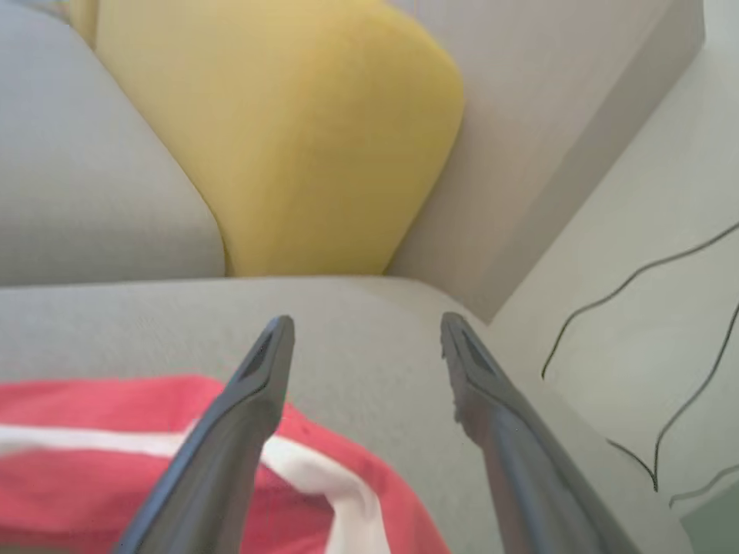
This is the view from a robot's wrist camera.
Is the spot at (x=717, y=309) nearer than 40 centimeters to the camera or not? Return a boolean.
False
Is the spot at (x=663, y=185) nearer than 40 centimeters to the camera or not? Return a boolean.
False
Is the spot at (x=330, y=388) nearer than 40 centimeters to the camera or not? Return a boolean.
True
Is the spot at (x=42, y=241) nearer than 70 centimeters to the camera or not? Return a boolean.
True
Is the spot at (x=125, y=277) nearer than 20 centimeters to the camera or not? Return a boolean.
False
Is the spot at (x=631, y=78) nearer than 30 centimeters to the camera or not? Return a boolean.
False
